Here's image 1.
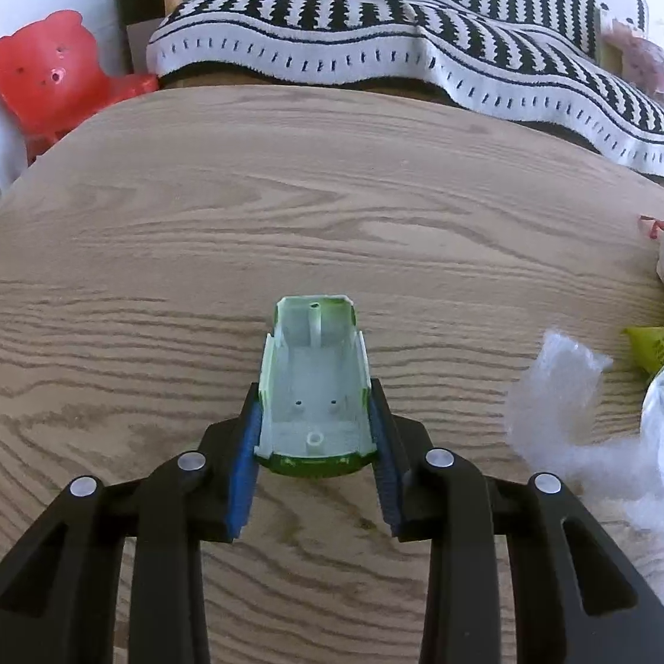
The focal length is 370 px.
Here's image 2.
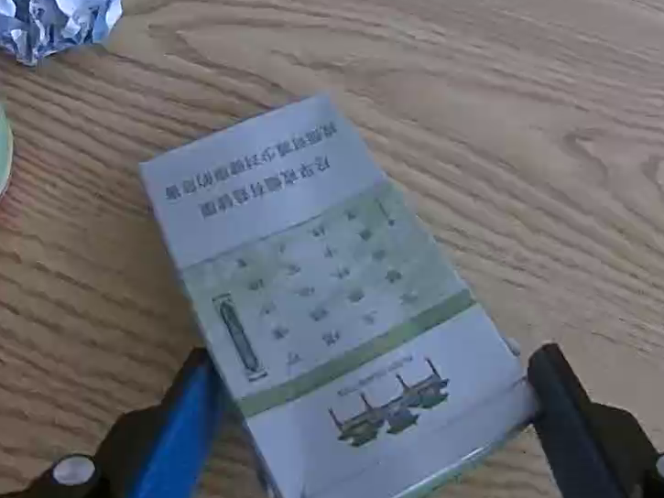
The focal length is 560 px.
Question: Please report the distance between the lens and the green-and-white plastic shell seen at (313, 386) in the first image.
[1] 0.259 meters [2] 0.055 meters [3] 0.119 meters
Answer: [3]

